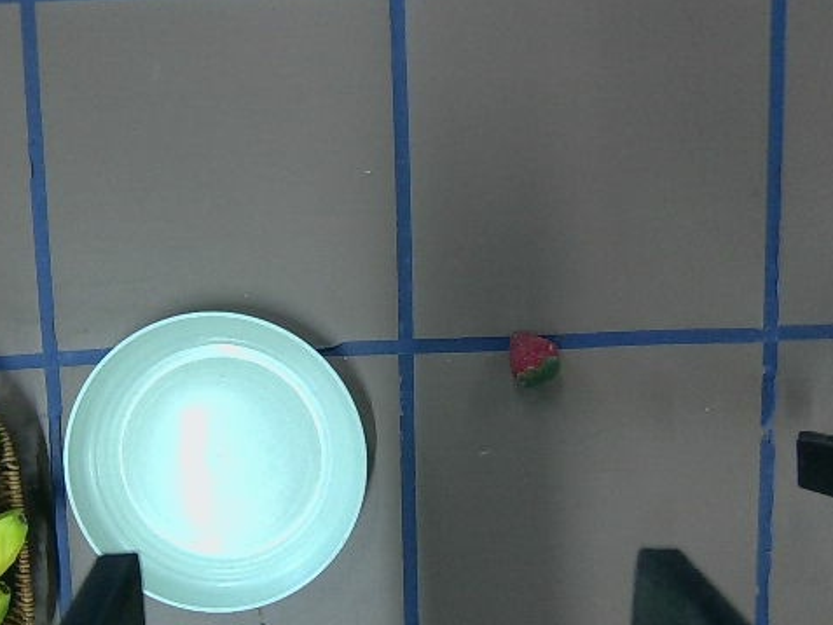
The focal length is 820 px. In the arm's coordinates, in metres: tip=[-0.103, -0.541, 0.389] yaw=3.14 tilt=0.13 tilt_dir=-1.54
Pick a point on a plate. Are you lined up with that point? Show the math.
Plate: pixel (215, 460)
Going straight down, the gripper lands at: (362, 383)
Offset right in the picture ≈ -0.099 m
Offset up in the picture ≈ -0.049 m
Picture right, in the arm's axes = (cos(yaw), sin(yaw)) = (cos(3.14), sin(3.14)) = (-1.000, 0.002)
Picture up, in the arm's axes = (-sin(yaw), cos(yaw)) = (-0.002, -1.000)
Move = offset right × picture right + offset up × picture up = -0.099 × (-1.000, 0.002) + (-0.049) × (-0.002, -1.000) = (0.099, 0.049) m
Target = tip + move = (-0.103, -0.541) + (0.099, 0.049) = (-0.004, -0.492) m
Length of the move = √(0.099² + 0.049²) = 0.110 m
Lined up (within 0.02 m)? 0.110 ≥ 0.02, so no
